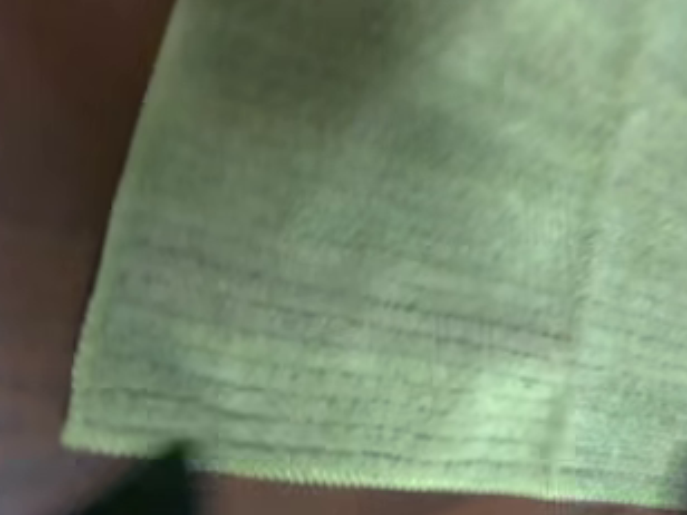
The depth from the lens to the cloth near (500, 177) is 23.6 centimetres.
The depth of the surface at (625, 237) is 25.8 centimetres.
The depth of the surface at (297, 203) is 20.9 centimetres.
